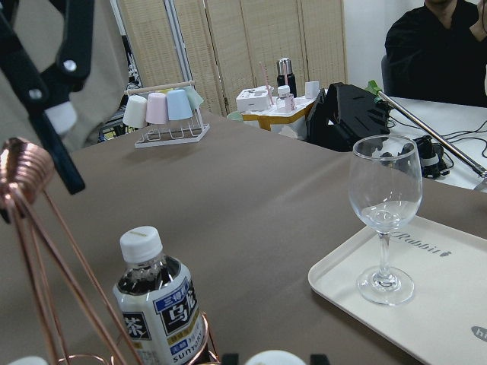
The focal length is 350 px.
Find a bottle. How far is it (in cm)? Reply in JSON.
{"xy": [154, 292], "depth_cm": 26.8}
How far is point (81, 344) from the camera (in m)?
0.465
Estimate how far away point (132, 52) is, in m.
1.790
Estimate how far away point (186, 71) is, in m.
1.370
